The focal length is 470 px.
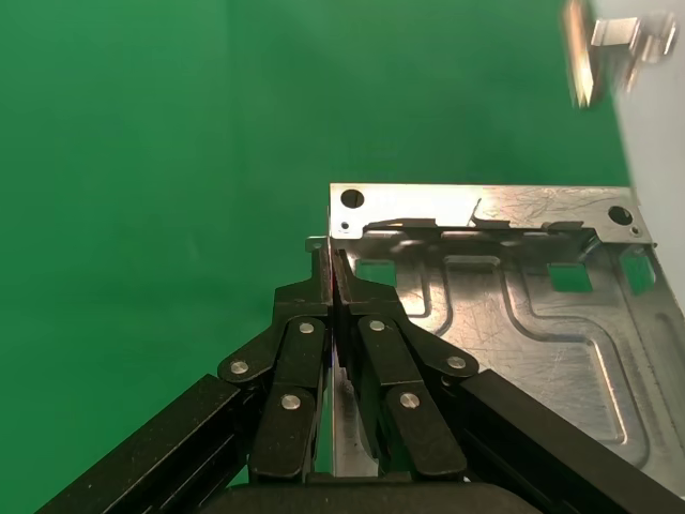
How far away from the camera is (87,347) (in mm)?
273

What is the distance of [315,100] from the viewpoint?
1.073 ft

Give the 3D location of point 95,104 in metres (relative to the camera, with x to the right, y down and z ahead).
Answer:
(-0.170, -0.105, 0.308)

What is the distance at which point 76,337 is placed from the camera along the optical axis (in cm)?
27.3

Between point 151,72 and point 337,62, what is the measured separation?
131 mm

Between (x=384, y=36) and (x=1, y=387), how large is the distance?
34.4 centimetres

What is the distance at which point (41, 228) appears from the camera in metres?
0.286

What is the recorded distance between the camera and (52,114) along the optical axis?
0.303 meters

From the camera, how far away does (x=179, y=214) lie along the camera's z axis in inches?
11.78

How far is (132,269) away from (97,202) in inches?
2.02

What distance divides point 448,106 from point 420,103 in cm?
2.1

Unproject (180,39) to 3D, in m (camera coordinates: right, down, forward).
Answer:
(-0.116, -0.156, 0.326)

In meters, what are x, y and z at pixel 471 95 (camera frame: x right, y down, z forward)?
(0.091, -0.114, 0.339)

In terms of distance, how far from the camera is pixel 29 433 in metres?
0.258

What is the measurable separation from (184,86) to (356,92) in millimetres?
121

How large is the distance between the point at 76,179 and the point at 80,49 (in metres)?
0.098

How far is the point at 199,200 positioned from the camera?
303 mm

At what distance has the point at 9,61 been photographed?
30.9 centimetres
